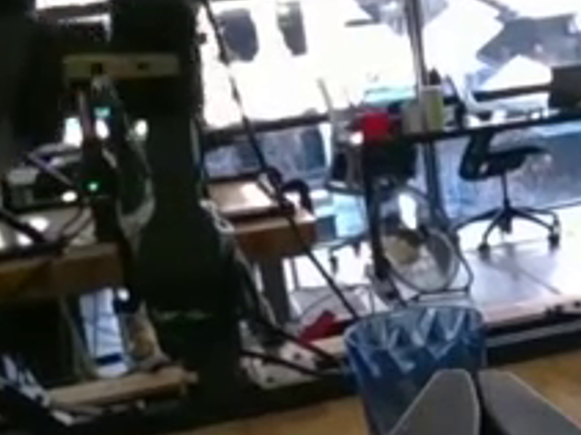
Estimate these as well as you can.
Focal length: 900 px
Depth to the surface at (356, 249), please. Estimated at 456cm.
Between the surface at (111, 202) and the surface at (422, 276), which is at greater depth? The surface at (422, 276) is further away.
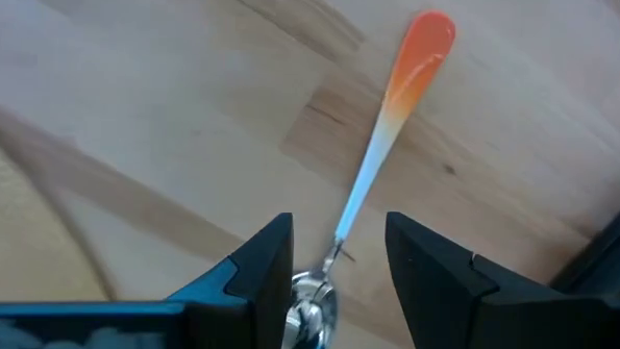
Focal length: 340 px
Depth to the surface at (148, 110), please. Estimated at 13cm.
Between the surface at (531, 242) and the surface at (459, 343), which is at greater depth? The surface at (531, 242) is further away.
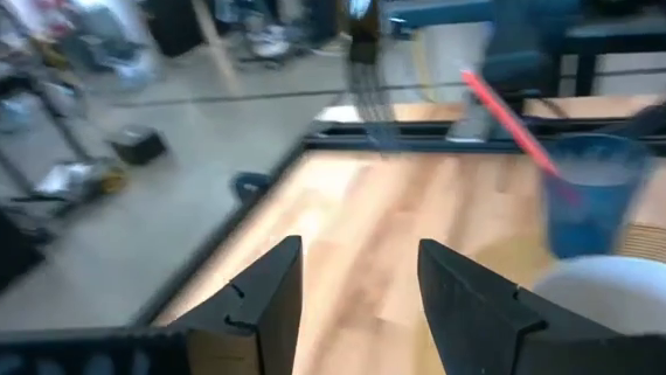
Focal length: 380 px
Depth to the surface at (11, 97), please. Estimated at 258cm.
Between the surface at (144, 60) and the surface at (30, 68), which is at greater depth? The surface at (144, 60) is further away.
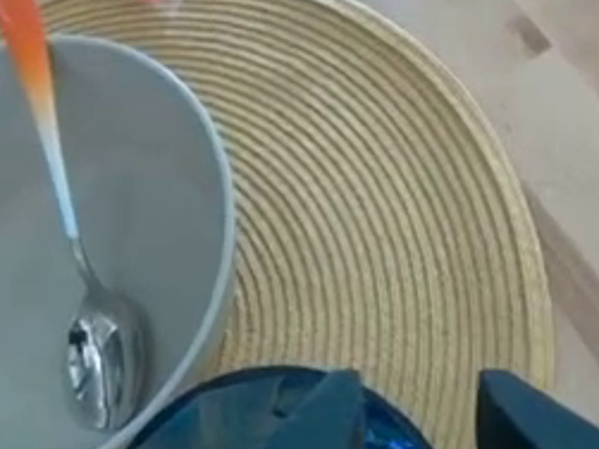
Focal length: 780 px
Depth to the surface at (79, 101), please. Estimated at 31cm.
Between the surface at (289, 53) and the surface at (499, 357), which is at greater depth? The surface at (289, 53) is further away.
